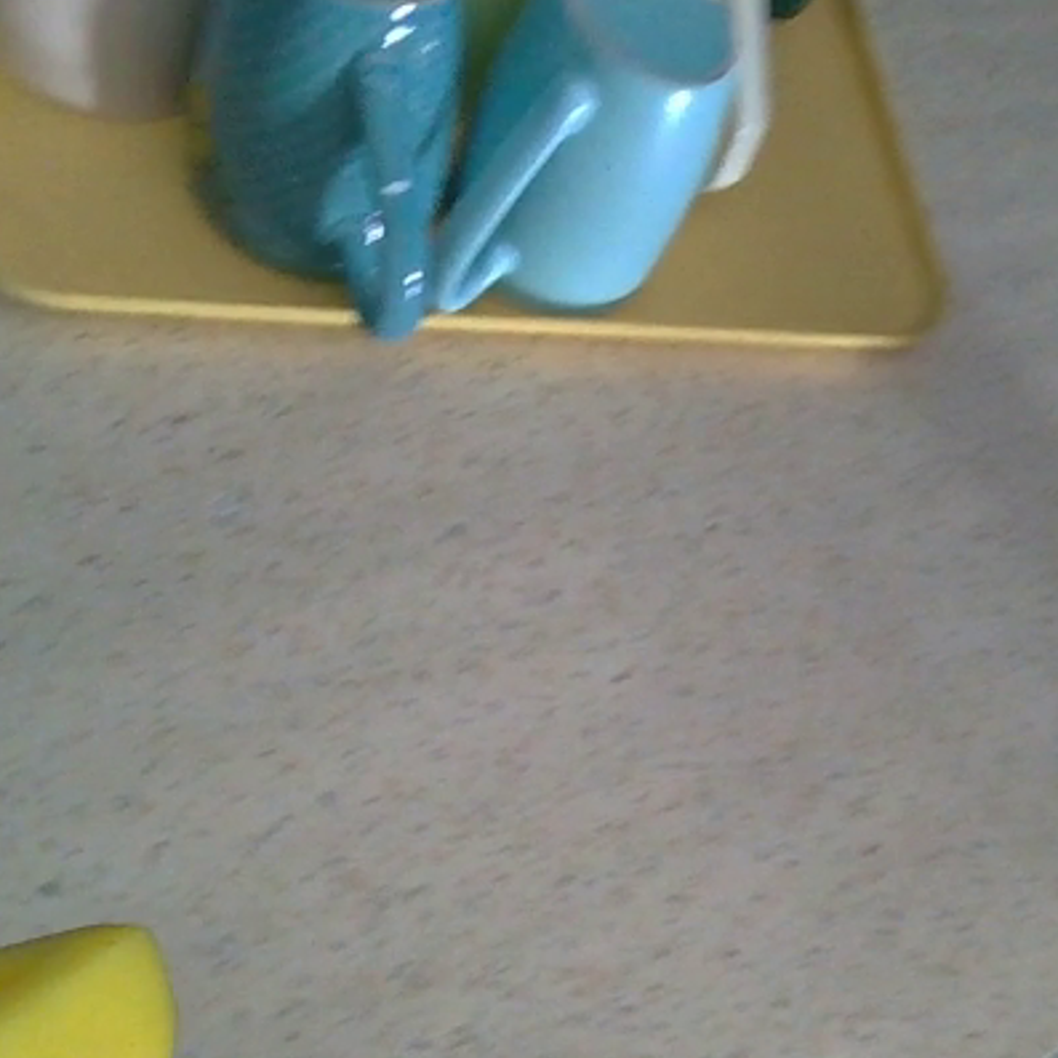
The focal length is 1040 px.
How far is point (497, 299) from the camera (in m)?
0.374
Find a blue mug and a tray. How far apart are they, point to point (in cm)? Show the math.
Blue mug: pixel (595, 139), depth ≈ 31.0 cm
Tray: pixel (67, 206), depth ≈ 32.3 cm
Gap in the image plane ≈ 16.7 cm
Depth gap = 32.3 − 31.0 = 1.3 cm
Distance = √(gap in the image plane² + depth gap²) = √(16.7² + 1.3²) = 16.8 cm
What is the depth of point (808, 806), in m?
0.371
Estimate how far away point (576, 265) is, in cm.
35.6
